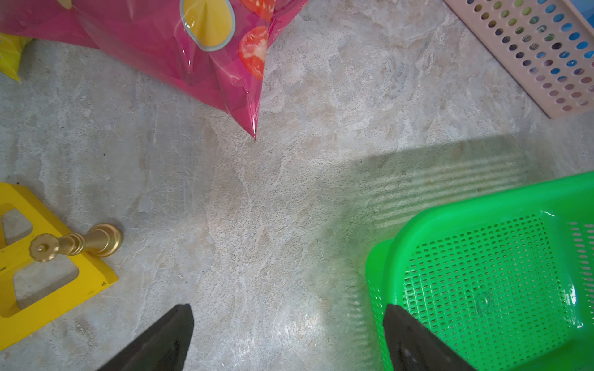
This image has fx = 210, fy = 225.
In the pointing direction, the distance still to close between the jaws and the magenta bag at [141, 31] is 12.7 centimeters.
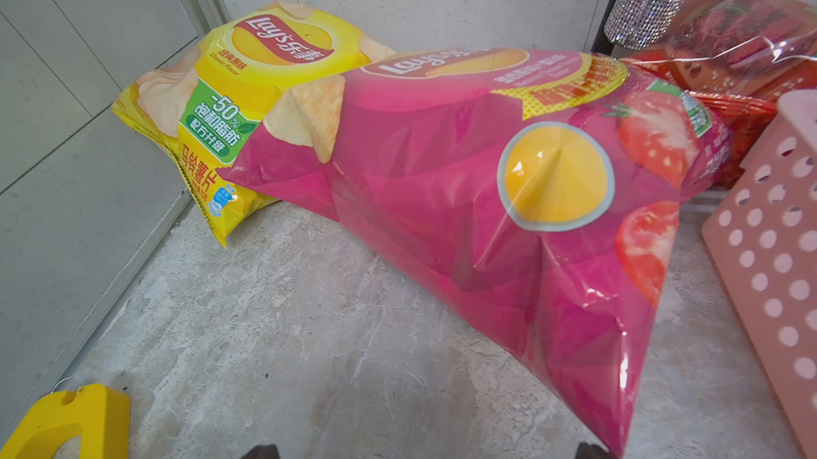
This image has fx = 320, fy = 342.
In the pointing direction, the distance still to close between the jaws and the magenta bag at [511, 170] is 4.6 centimeters.
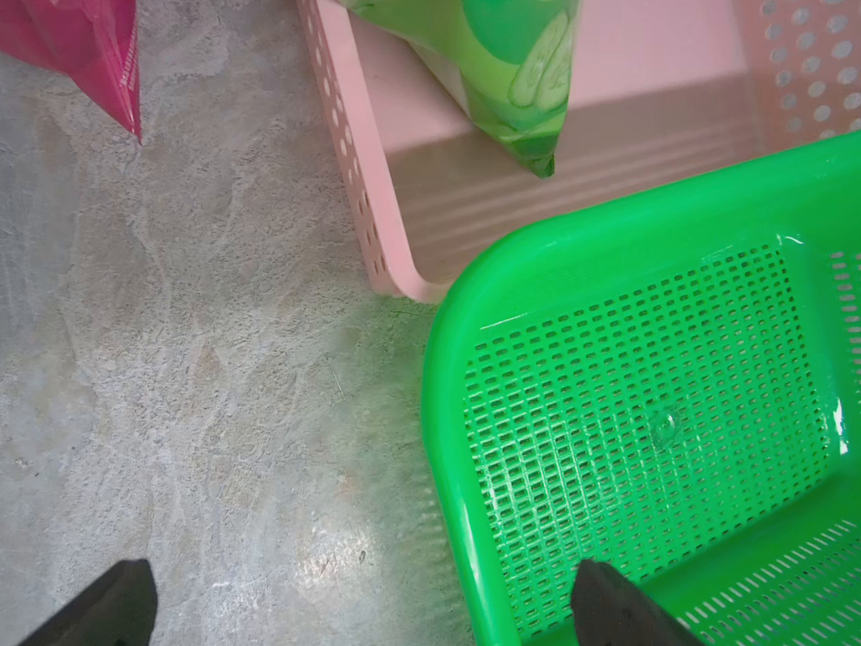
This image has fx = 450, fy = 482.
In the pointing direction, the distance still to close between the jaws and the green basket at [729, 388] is 18.7 centimeters.
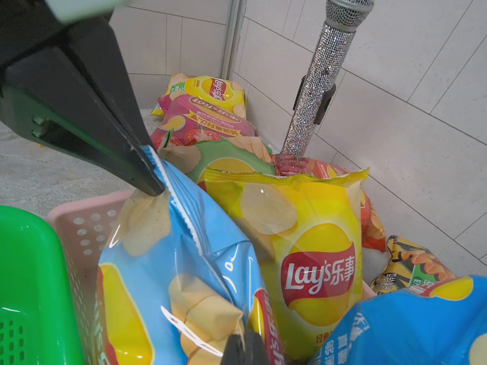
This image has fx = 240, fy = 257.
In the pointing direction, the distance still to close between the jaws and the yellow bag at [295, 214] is 9.1 centimeters.
